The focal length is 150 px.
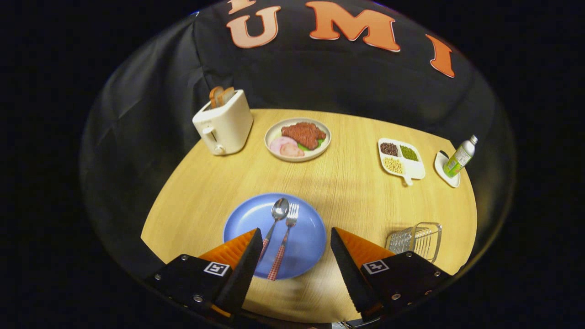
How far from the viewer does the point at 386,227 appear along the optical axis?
262 millimetres

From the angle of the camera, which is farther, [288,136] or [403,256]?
[288,136]

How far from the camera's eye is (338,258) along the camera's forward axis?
10.7 cm

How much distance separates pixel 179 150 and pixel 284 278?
0.972 m

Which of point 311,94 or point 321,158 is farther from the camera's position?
point 311,94

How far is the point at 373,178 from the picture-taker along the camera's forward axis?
0.349 metres

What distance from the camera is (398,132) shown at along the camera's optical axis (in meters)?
0.472

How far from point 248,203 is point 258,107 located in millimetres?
667

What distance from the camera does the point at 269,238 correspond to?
10.56 inches

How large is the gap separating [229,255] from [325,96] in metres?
0.694

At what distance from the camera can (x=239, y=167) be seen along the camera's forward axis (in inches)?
16.42

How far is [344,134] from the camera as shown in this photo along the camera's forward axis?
18.81 inches

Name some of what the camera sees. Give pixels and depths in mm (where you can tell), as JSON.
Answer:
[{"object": "cream toaster", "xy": [224, 123], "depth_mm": 353}, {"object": "bottle", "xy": [460, 157]}, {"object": "wire cutlery holder", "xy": [418, 239]}, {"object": "spoon", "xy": [276, 214], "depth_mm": 295}, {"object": "blue plate", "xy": [306, 237], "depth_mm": 266}]

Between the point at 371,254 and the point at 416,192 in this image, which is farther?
the point at 416,192

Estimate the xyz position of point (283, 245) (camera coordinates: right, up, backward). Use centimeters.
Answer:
(-2.5, -16.6, -25.5)

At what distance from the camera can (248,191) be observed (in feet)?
1.176

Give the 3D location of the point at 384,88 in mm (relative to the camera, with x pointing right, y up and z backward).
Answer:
(360, 384, -444)

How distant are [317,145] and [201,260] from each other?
1.339 ft
